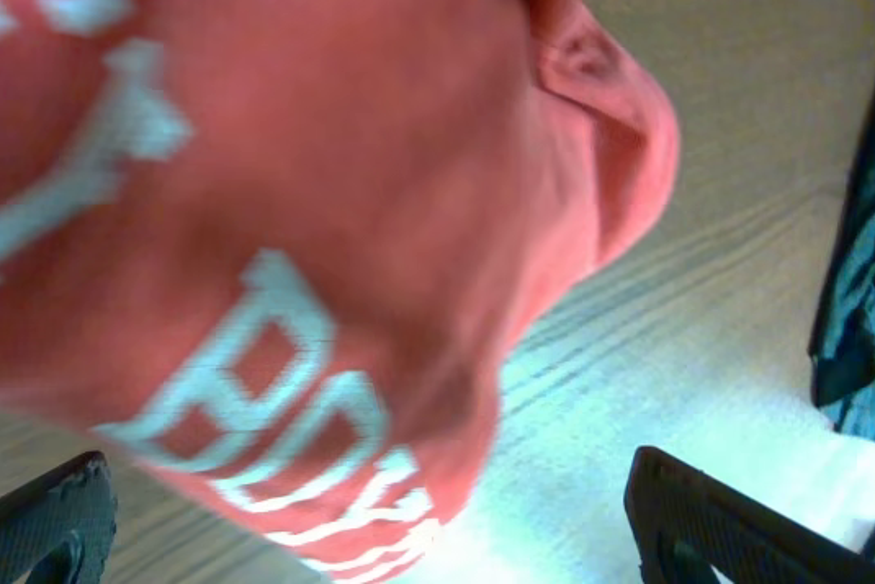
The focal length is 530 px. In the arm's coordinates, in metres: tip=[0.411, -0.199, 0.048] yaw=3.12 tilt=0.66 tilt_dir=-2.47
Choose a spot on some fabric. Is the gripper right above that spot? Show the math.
Fabric: at (854, 336)
Going straight down, the gripper lands at: (259, 402)
Error right in the picture: about 0.419 m
Error up in the picture: about -0.006 m (measured parallel to the ground, though from here the point appears above the landing spot)
Picture right, in the arm's axes = (cos(yaw), sin(yaw)) = (cos(3.12), sin(3.12)) = (-1.000, 0.022)
Picture up, in the arm's axes = (-sin(yaw), cos(yaw)) = (-0.022, -1.000)
Move = error right * picture right + error up * picture up = 0.419 * (-1.000, 0.022) + (-0.006) * (-0.022, -1.000) = (-0.419, 0.015) m
Target = tip + move = (0.411, -0.199) + (-0.419, 0.015) = (-0.008, -0.184) m
Distance to move = sqrt((-0.419)^2 + 0.015^2) = 0.419 m
Lined up (within 0.02 m)? 0.419 >= 0.02, so no
